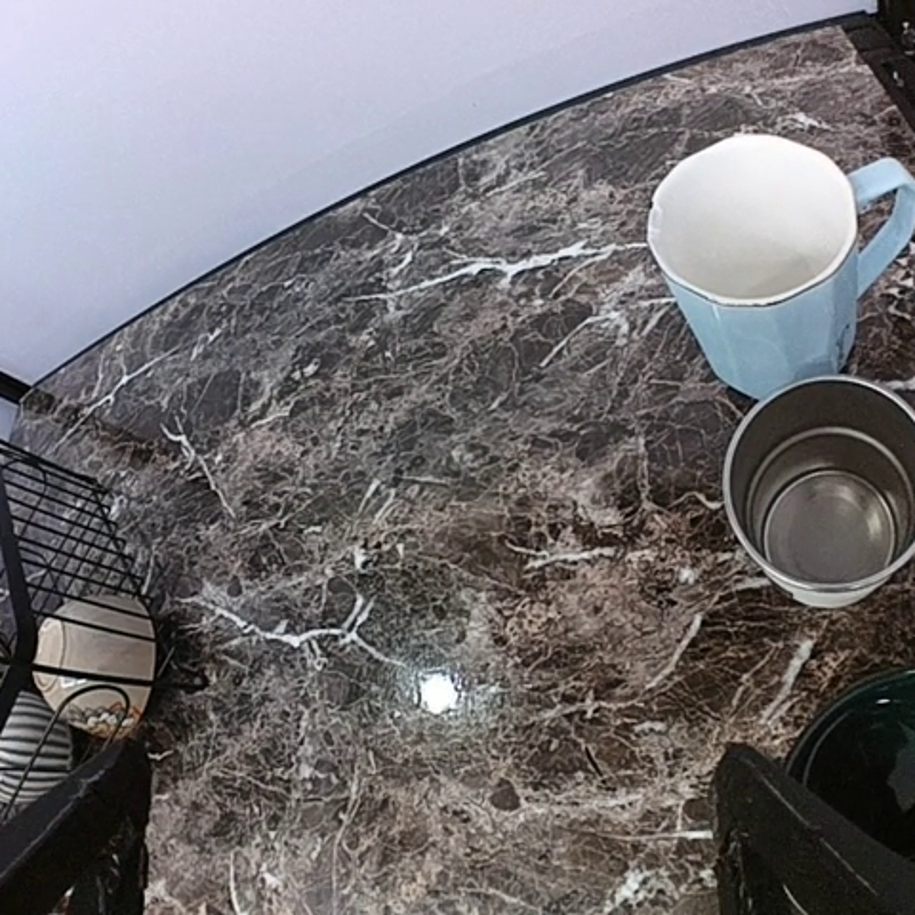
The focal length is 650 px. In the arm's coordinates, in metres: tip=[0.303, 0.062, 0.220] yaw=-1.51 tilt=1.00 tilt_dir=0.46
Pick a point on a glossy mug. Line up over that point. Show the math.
Glossy mug: at (755, 218)
Going straight down, the gripper lands at: (685, 747)
Gap right in the image ≈ 0.080 m
Gap up in the image ≈ 0.191 m
Image right, in the arm's axes = (cos(yaw), sin(yaw)) = (cos(-1.51), sin(-1.51)) = (0.061, -0.998)
Image up, in the arm's axes = (-sin(yaw), cos(yaw)) = (0.998, 0.061)
Move = gap right × image right + gap up × image up = 0.080 × (0.061, -0.998) + 0.191 × (0.998, 0.061) = (0.195, -0.068) m
Target = tip + move = (0.303, 0.062) + (0.195, -0.068) = (0.498, -0.006) m
Length of the move = √(0.195² + (-0.068)²) = 0.207 m
Lined up before the move (within 0.02 m)? 0.207 ≥ 0.02, so no
